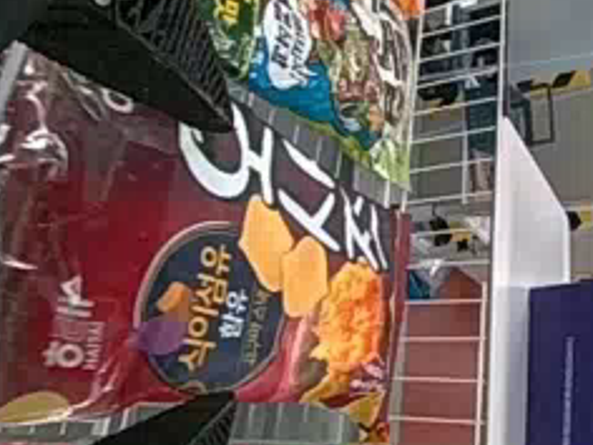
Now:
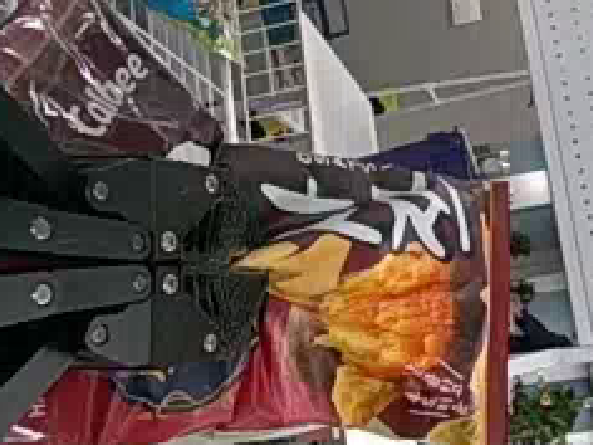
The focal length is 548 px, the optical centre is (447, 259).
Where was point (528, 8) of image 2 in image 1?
out of view
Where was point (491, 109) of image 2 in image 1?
out of view
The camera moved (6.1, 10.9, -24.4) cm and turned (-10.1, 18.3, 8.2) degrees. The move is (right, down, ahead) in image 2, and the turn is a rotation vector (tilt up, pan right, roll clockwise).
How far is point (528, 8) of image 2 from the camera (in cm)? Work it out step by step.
In image 1: out of view, so can't triangulate
Estimated depth ≈ 58.8 cm
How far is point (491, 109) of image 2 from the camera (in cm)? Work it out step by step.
In image 1: out of view, so can't triangulate
Estimated depth ≈ 259.4 cm
